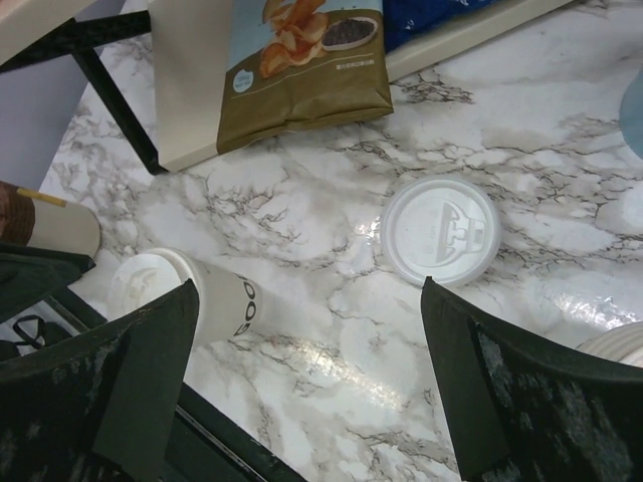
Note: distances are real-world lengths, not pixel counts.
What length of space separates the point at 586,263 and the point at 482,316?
25.0 centimetres

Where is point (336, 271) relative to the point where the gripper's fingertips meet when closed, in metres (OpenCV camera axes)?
(0.017, 0.008, 0.231)

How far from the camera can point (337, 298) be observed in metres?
0.376

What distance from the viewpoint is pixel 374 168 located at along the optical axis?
1.260 feet

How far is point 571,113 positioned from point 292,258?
0.911 feet

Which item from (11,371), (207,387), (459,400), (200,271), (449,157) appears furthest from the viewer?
(207,387)

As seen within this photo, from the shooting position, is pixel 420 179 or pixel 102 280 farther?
pixel 102 280

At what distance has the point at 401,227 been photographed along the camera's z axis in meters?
0.338

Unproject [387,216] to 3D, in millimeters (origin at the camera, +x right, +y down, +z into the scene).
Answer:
(55, -23, 341)

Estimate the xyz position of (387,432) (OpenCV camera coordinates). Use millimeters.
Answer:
(54, 162, 336)

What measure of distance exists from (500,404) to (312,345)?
0.303 meters

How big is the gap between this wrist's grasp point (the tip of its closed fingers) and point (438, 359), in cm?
5.1

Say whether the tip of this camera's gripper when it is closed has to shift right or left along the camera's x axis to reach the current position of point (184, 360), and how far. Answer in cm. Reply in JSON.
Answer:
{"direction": "left", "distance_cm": 4.3}

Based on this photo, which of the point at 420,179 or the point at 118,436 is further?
the point at 420,179

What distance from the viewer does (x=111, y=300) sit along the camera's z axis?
0.323 metres

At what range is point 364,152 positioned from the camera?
391 millimetres

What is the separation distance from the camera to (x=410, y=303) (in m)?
0.348

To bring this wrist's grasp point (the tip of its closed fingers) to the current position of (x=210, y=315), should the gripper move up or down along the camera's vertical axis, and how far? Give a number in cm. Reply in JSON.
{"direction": "down", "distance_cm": 3.8}

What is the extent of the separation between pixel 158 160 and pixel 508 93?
1.262ft

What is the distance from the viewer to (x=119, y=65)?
570 mm

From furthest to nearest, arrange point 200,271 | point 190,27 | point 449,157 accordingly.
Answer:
point 190,27
point 449,157
point 200,271

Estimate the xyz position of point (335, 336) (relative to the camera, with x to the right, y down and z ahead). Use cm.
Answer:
(1.0, 8.8, 36.9)

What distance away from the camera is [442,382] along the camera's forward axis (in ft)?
0.412

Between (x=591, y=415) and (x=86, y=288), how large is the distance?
578mm

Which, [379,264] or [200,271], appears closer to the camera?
[200,271]

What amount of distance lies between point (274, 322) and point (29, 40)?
297mm

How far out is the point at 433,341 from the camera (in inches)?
5.33
